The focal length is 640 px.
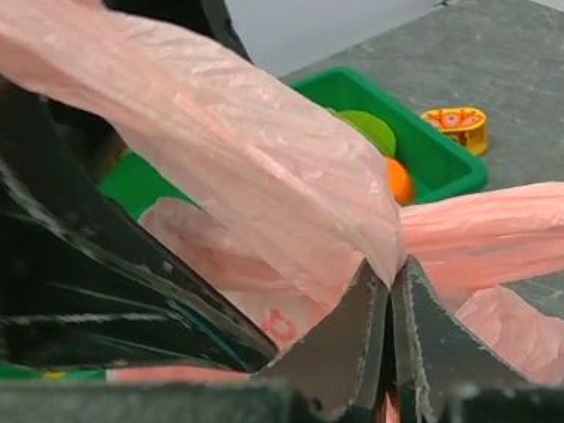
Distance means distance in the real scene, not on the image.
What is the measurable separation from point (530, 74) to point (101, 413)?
2.359ft

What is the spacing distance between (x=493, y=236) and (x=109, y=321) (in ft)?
0.386

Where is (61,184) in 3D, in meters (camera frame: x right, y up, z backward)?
(-0.053, 0.007, -0.171)

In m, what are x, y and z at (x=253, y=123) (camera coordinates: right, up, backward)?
(-0.005, 0.018, -0.131)

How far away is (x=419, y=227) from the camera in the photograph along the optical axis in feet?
0.521

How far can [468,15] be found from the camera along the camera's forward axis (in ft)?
2.697

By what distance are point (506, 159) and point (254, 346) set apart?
1.437 feet

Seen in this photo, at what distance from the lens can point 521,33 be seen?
753 millimetres

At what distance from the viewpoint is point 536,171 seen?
0.547 metres

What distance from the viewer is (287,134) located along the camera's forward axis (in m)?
0.131

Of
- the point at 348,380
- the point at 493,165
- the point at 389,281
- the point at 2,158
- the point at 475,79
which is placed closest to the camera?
the point at 348,380

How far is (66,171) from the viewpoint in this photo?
0.566 feet

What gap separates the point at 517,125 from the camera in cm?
60.6

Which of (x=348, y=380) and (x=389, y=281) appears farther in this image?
(x=389, y=281)

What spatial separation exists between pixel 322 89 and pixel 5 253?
49.2cm

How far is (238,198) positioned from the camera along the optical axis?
144mm

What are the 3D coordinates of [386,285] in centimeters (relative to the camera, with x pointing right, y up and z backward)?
(2.0, -1.4, -12.2)

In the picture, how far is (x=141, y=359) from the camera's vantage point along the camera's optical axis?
0.694 ft

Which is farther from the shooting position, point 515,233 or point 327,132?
point 515,233

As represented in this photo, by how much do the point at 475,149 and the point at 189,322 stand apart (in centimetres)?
44.6

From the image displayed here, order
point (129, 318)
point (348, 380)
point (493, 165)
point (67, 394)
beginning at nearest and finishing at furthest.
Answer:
1. point (67, 394)
2. point (348, 380)
3. point (129, 318)
4. point (493, 165)

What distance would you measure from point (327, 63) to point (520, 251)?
2.184 feet
